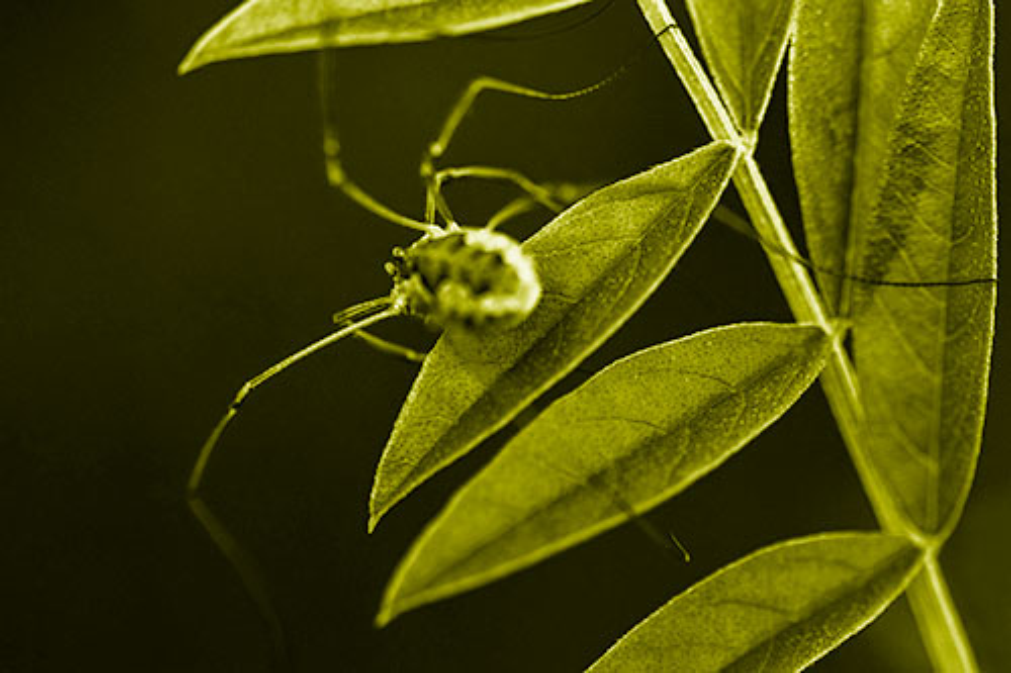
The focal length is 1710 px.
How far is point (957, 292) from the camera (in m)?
0.06
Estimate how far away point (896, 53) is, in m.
0.06
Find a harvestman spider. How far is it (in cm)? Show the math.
Position in the image: (447, 275)
Opposite edges: (187, 488), (629, 63)
Apparent span = √((629 - 187)² + (488 - 63)²) = 613 px
True span ≈ 2.2 cm
Depth = focal length × true span / apparent span = 1710 × 2.2 / 613 = 6.1 cm
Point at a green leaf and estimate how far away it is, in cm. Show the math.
Position in the image: (609, 453)
Opposite edges: (379, 619), (815, 328)
Apparent span = √((815 - 379)² + (619 - 328)²) = 524 px
True span ≈ 1.6 cm
Depth = focal length × true span / apparent span = 1710 × 1.6 / 524 = 5.2 cm
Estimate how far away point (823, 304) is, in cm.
5.8
